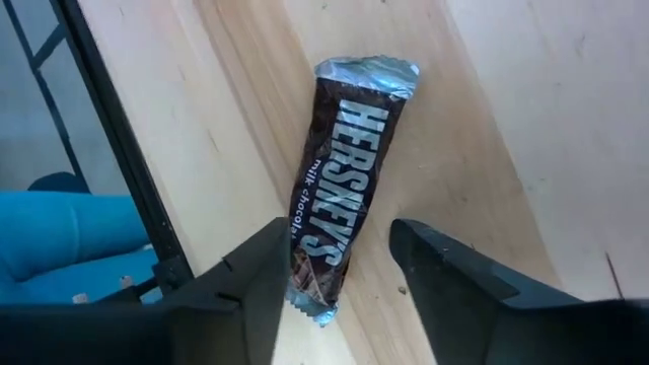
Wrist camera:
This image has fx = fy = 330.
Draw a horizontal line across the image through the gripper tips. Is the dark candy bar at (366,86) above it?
Yes
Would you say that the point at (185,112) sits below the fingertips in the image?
No
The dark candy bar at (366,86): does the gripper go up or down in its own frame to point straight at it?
Up
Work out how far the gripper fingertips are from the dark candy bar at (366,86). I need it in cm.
Roughly 4.8 centimeters
